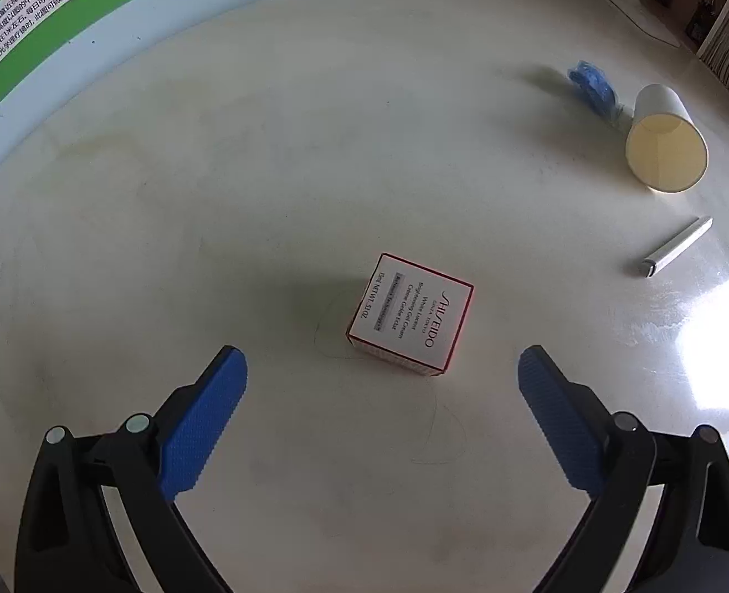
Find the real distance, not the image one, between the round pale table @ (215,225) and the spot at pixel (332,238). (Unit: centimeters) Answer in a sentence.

The actual distance between the round pale table @ (215,225) and the spot at pixel (332,238) is close to 8.0 centimeters.

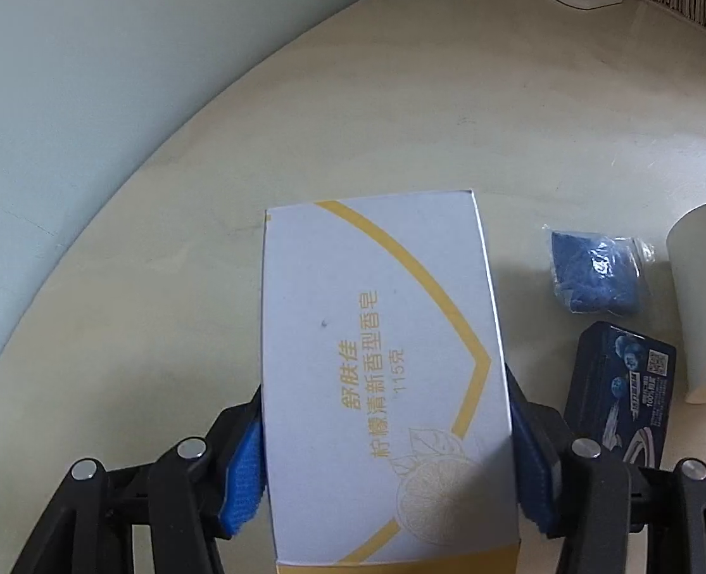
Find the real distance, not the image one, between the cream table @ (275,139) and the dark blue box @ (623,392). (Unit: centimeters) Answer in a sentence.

The actual distance between the cream table @ (275,139) and the dark blue box @ (623,392) is close to 25.4 centimeters.

